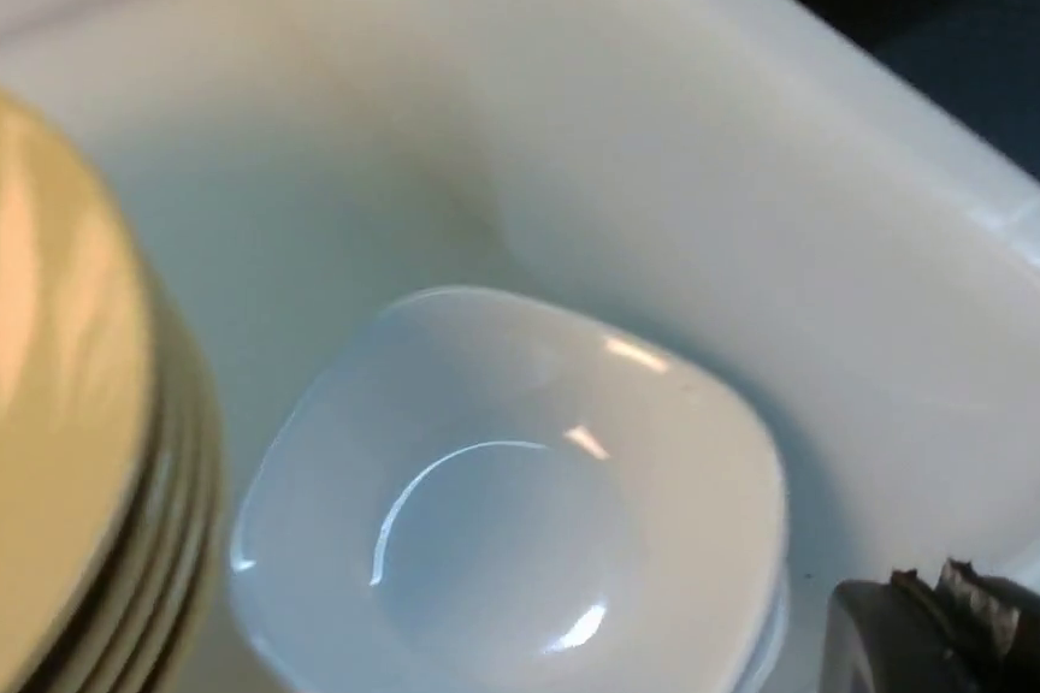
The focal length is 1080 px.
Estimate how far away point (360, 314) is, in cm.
36.9
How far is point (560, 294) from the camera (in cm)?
37.4
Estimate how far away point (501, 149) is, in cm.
35.4
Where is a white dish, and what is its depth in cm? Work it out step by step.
Position in the image: (509, 550)
Edge pixels: (279, 433), (743, 665)
Apparent span = √((743 - 279)² + (665 - 433)²) = 519 px
Physical span ≈ 13.4 cm
Depth = focal length × physical span / apparent span = 1080 × 13.4 / 519 = 27.9 cm
